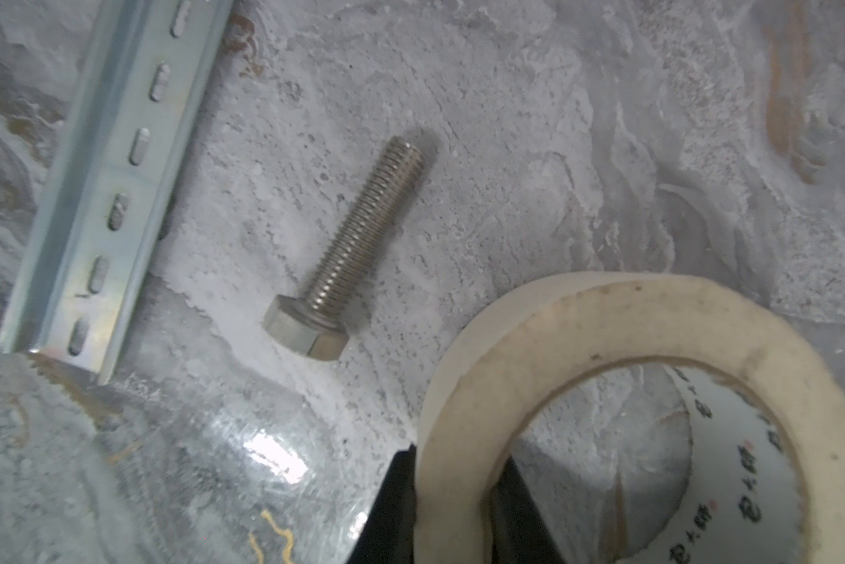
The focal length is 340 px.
Question: Say whether the steel bolt at x=345, y=240 is left of the gripper. Write 1 for yes and 0 for no.
Answer: 1

Question: how much further forward from the jaw tips to the steel bolt at x=345, y=240
[meters] Round it.
Answer: 0.03 metres

Question: How far should the hand move laterally to line up with the slotted metal rail at x=106, y=172 in meters? Round it.
Answer: left: 0.11 metres

Question: From the fingertips, how far forward (along the gripper axis) is the slotted metal rail at x=106, y=172 in meters? Round it.
Answer: 0.05 metres

